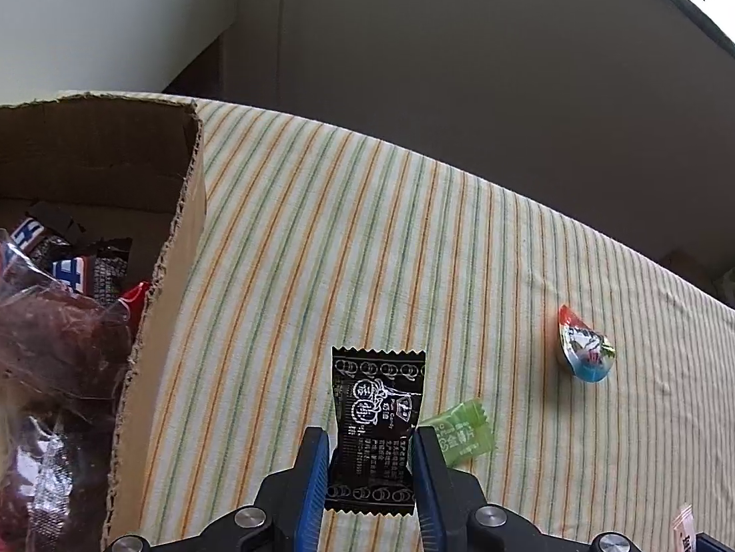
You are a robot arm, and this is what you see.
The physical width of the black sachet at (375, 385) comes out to 2.1 cm.
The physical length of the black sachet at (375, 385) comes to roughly 4.7 cm.
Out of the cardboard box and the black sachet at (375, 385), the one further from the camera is the cardboard box.
